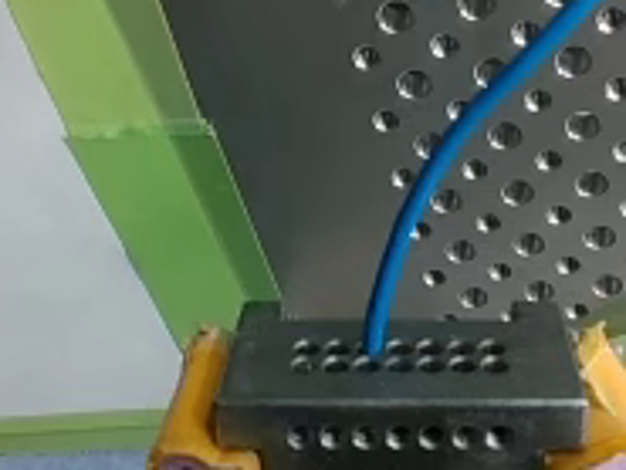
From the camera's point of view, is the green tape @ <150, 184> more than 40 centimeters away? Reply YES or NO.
NO
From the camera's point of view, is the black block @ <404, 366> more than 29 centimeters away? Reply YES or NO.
NO
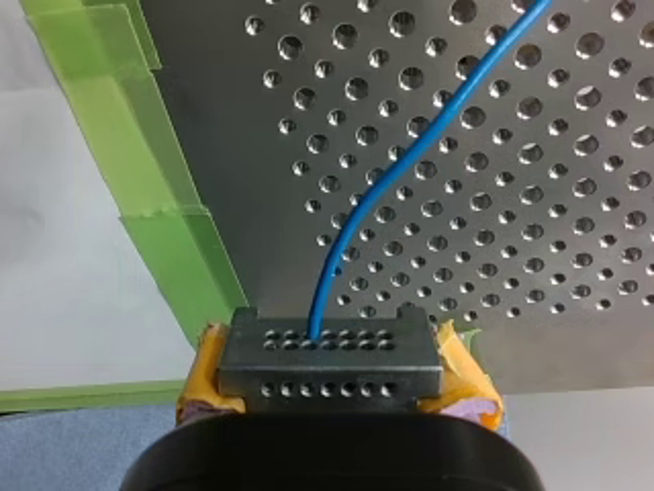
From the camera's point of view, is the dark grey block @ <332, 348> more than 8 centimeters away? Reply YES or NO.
YES
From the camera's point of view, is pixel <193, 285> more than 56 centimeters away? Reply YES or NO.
NO
